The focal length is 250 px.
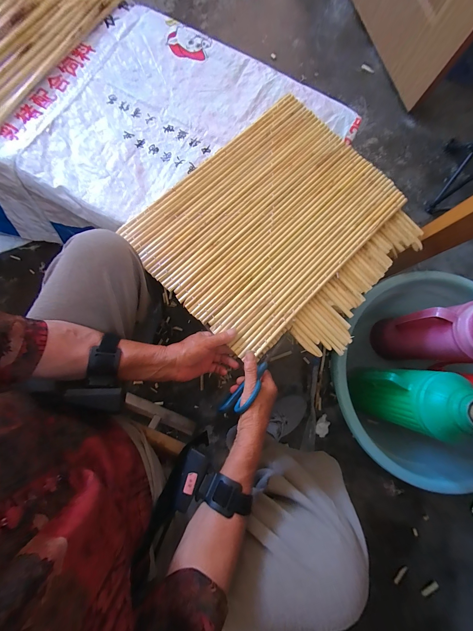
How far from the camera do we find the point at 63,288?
1.091 feet

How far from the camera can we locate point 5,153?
45.4cm

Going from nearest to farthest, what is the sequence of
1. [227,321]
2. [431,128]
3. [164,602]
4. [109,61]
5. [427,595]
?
1. [164,602]
2. [227,321]
3. [109,61]
4. [427,595]
5. [431,128]

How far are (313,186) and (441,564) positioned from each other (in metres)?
0.989

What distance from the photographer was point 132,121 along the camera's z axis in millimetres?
496

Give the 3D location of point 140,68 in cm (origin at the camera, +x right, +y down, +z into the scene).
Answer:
(-20.1, -51.6, 52.1)

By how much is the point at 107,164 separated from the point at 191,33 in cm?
35.0

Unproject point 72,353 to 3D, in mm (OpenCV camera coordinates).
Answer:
(-202, 47, 308)

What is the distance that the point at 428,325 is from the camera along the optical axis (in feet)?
1.846

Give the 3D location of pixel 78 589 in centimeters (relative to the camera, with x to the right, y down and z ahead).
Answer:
(-11.2, 19.5, 17.8)

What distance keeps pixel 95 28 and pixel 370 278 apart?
29.99 inches

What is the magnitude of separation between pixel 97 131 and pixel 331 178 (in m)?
0.465

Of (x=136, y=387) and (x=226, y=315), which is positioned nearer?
(x=226, y=315)

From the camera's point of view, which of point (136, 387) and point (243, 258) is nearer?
point (243, 258)

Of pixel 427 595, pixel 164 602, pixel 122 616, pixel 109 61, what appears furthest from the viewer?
pixel 427 595

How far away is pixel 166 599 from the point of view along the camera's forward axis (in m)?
0.237

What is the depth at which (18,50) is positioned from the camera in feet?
1.576

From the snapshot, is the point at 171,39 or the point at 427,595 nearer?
the point at 171,39

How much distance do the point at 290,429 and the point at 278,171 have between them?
621mm

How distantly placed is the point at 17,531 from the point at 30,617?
4.9cm

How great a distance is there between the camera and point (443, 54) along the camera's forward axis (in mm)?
718

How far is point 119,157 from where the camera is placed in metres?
0.477

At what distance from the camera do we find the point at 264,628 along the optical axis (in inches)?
11.06
